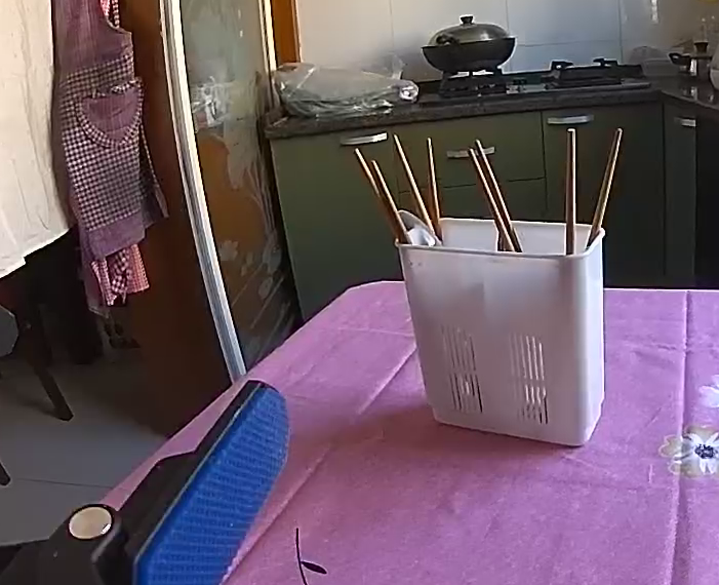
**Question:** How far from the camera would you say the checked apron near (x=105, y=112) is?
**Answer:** 1.38m

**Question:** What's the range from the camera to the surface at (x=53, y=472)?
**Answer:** 1.75m

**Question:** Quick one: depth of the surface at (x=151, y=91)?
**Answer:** 1.42m

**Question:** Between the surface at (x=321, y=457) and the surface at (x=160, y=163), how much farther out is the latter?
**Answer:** 0.99m

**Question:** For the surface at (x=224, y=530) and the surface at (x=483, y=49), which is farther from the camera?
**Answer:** The surface at (x=483, y=49)

